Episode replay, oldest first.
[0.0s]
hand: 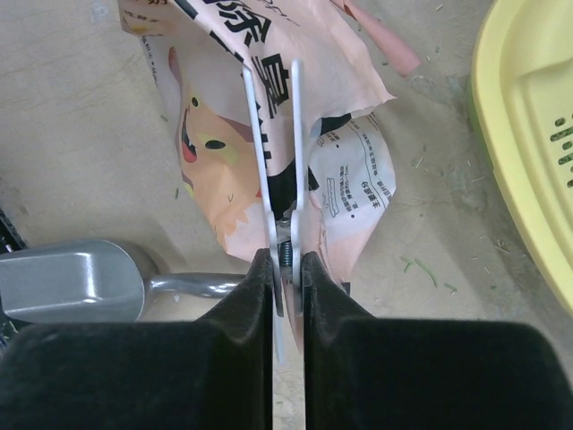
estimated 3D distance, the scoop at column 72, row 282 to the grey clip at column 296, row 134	12 inches
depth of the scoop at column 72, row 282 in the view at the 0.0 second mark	12 inches
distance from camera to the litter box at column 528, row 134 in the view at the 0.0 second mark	7 inches
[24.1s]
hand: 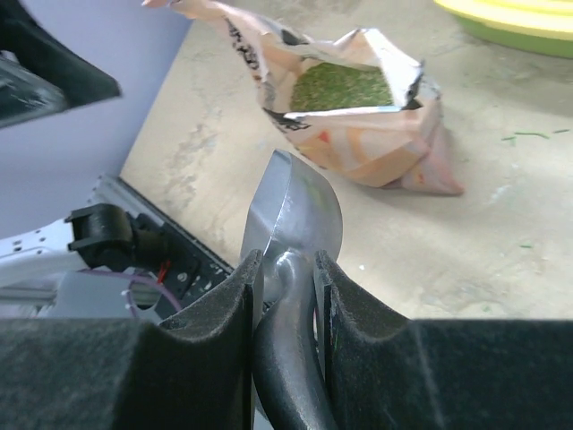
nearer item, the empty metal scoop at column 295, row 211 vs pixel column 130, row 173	The empty metal scoop at column 295, row 211
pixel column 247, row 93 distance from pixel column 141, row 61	11 inches
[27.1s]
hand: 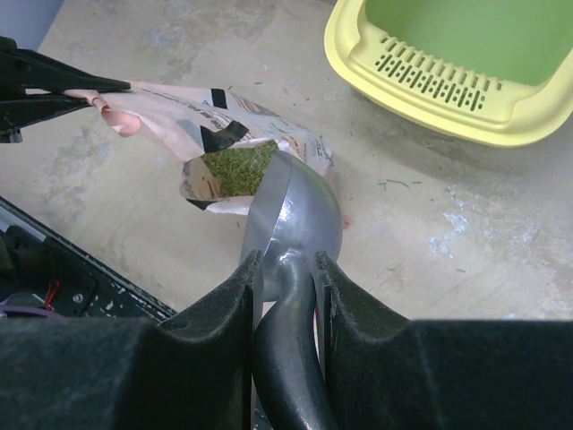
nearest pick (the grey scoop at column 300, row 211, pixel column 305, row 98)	The grey scoop at column 300, row 211
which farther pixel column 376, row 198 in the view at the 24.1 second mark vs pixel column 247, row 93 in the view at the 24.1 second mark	Pixel column 247, row 93 in the view at the 24.1 second mark
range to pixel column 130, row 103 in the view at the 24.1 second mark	29 inches
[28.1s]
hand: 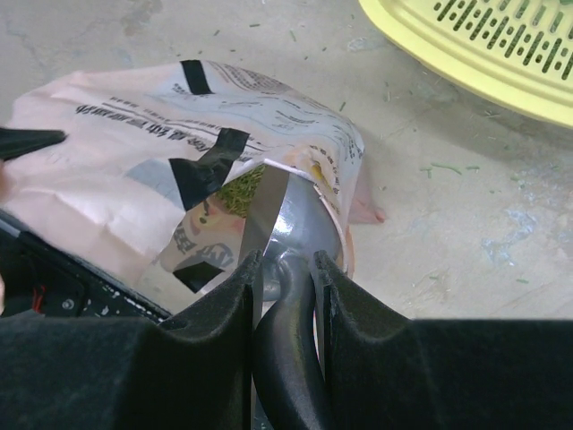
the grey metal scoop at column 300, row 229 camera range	6 inches
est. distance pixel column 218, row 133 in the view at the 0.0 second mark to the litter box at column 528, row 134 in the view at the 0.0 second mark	6 inches
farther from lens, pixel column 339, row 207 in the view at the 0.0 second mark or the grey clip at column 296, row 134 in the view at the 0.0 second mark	Pixel column 339, row 207 in the view at the 0.0 second mark
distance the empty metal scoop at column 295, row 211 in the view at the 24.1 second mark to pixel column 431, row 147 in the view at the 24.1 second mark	8 inches
